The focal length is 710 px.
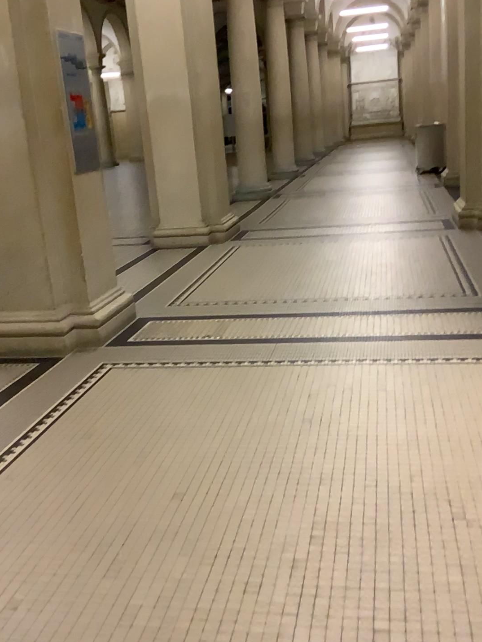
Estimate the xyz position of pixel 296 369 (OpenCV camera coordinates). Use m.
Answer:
(0.32, 0.28, 4.13)

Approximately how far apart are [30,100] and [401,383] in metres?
2.88

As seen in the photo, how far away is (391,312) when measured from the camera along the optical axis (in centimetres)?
487

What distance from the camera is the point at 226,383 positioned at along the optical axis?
4020 millimetres

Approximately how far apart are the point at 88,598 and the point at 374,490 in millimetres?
1100

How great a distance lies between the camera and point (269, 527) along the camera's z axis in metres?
2.56

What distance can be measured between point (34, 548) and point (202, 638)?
800 mm

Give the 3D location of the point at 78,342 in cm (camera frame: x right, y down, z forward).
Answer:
(-110, 14, 485)

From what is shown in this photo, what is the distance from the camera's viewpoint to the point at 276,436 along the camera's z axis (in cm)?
327

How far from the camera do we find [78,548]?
2529mm

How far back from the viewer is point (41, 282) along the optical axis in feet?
16.0

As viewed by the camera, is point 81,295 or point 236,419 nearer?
point 236,419

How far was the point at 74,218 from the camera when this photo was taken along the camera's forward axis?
4795 mm

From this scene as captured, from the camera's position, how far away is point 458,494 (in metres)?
2.65

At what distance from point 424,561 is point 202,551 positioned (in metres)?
0.73

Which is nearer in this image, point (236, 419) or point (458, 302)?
point (236, 419)

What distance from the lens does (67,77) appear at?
181 inches

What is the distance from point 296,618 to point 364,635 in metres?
0.20

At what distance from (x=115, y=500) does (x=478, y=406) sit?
1713 mm

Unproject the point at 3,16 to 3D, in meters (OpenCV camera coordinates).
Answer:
(-1.47, -1.88, 4.33)
